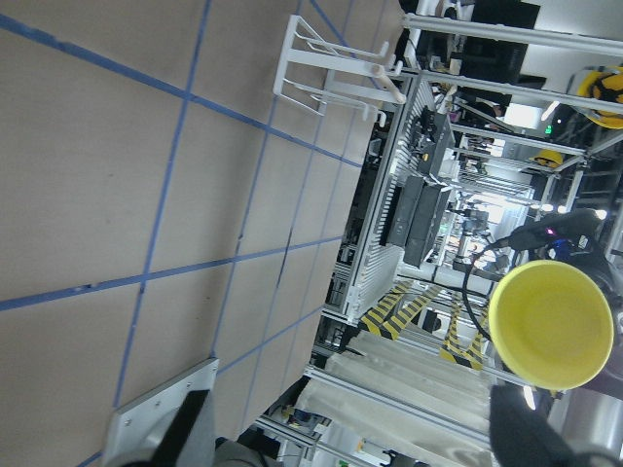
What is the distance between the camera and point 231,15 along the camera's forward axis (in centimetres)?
60.4

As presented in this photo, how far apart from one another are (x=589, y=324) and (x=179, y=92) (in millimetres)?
495

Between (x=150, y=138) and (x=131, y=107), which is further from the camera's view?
(x=150, y=138)

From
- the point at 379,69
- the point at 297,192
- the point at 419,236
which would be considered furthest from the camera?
the point at 419,236

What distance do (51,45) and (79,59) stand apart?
31 mm

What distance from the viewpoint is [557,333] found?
35.8 centimetres

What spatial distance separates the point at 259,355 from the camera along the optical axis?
42.49 inches

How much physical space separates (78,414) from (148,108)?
1.238ft

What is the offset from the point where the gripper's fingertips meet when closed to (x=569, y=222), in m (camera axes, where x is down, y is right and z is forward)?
(-0.070, 0.236, 0.278)

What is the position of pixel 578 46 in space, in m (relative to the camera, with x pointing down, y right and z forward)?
(-0.507, 0.709, 1.206)

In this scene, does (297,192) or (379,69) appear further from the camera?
(297,192)

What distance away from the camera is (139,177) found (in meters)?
0.531

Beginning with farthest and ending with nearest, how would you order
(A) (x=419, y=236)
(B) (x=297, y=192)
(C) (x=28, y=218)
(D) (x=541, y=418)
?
(A) (x=419, y=236) > (B) (x=297, y=192) > (C) (x=28, y=218) > (D) (x=541, y=418)

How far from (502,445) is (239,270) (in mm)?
740

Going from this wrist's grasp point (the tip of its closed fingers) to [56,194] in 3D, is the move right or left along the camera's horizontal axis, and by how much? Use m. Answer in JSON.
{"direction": "left", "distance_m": 0.259}

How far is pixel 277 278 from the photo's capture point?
41.22 inches

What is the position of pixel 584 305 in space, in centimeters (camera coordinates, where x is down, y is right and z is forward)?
(5.6, 21.2, 35.3)

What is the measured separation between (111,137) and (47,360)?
24.6cm

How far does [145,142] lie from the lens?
524 mm

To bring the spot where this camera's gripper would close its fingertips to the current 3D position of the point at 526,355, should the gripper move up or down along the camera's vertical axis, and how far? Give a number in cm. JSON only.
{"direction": "down", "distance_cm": 3.6}

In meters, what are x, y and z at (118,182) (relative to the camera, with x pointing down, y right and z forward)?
(-0.059, -0.218, 0.502)

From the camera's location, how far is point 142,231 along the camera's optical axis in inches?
22.20

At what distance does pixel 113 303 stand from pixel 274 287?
51.6 centimetres

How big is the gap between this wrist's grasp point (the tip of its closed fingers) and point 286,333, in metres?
1.088

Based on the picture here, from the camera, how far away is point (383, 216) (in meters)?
2.078

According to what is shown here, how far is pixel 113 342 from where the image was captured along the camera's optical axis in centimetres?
57.2

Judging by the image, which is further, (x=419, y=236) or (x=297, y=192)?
(x=419, y=236)
